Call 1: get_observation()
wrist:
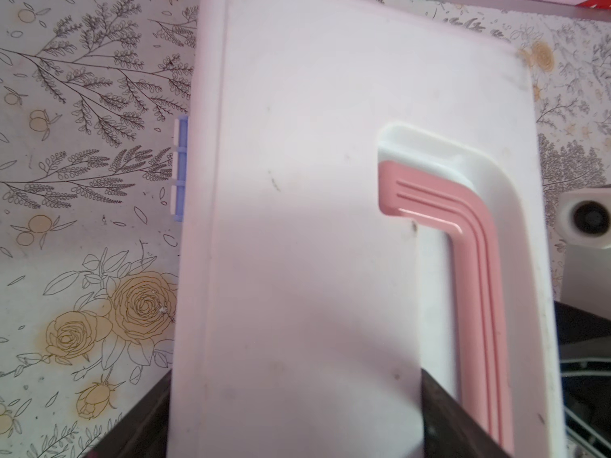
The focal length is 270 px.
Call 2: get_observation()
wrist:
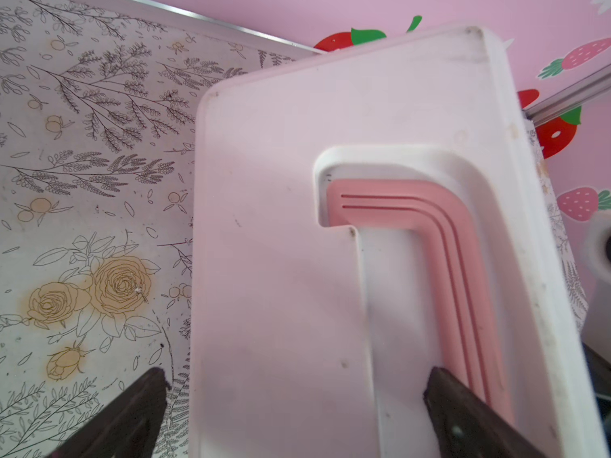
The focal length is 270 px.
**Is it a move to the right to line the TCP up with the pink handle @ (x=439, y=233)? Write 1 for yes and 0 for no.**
1

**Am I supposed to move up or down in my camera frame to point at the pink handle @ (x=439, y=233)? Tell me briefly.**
Up, in the camera frame.

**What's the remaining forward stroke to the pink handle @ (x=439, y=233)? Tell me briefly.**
Looks like 2.8 cm.

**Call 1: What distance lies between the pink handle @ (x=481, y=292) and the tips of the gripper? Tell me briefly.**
My estimate: 7.2 cm.

